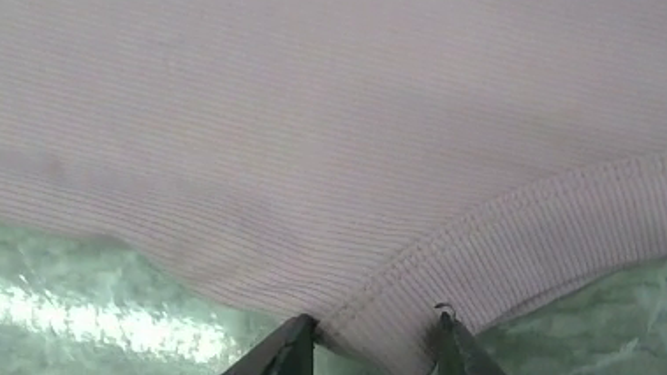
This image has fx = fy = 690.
### To reach the pink cloth at 366,78, which way would the ribbed hem at 534,245 need to slide across the image, right or left?
left

### To get the pink cloth at 366,78 to the ribbed hem at 534,245, which way does it have to go in the frame: down or up?
down

### Moving forward 10 cm, would the gripper's fingertips go farther than the pink cloth at 366,78?
yep

